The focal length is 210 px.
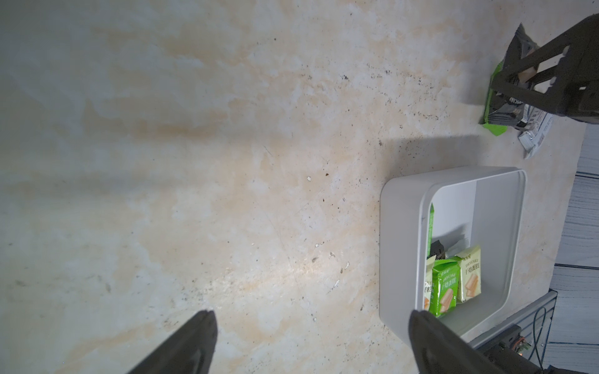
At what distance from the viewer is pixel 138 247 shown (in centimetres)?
15.0

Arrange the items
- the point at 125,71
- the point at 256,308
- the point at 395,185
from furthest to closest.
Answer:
the point at 395,185 → the point at 256,308 → the point at 125,71

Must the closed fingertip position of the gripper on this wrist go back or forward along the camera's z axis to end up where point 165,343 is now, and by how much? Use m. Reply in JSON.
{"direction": "back", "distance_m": 0.025}

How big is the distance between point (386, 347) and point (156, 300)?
0.946 ft

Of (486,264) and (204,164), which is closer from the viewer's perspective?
(204,164)

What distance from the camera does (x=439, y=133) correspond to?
26.3 cm

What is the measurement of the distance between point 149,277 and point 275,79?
0.173m

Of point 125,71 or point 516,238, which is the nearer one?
point 125,71

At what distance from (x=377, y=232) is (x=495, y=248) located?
0.193 meters

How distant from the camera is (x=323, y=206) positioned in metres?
0.209

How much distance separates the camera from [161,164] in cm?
14.7

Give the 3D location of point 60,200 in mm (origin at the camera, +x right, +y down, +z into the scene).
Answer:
(-149, 5, 129)

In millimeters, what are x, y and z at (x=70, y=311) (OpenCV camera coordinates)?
(-155, 75, 140)

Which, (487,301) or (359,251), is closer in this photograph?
(359,251)

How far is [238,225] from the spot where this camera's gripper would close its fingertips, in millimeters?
101

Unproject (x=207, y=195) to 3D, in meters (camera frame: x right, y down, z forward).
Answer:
(-0.074, 0.003, 0.163)

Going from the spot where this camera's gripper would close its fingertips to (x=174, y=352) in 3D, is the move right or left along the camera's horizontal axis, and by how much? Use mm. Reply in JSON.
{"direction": "left", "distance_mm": 41}

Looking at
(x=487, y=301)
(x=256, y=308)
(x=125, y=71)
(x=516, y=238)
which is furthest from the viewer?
(x=487, y=301)

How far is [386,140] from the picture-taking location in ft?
0.751

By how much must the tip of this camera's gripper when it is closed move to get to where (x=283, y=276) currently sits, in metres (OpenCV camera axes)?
(-0.019, 0.027, 0.108)

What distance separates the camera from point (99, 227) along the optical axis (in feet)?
0.456

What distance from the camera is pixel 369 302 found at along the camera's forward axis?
10.22 inches

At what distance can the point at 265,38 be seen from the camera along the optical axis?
162 mm

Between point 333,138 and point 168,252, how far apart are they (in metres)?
0.166

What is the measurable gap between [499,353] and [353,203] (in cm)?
46.6

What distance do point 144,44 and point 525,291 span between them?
75.8 centimetres

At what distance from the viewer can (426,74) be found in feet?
0.780
